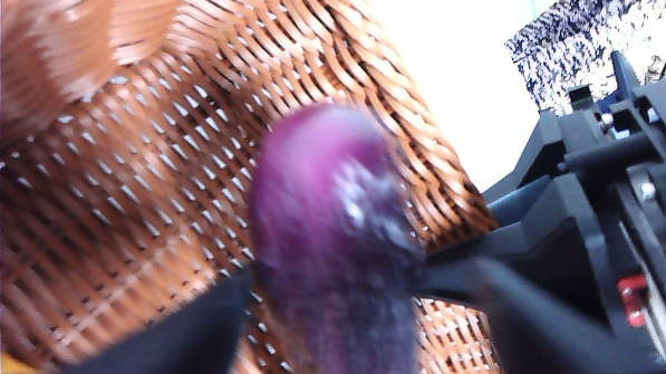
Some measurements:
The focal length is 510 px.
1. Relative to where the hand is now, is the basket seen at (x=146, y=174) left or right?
That's left.
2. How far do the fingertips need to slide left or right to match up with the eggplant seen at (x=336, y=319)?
0.7 centimeters left to line up with the eggplant.
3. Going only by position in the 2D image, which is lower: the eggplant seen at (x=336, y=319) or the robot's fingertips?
The eggplant seen at (x=336, y=319) is lower in the 2D image.
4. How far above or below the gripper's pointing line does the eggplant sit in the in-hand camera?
Just 0.6 centimeters down.
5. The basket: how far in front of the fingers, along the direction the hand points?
The basket: 8.9 centimeters.
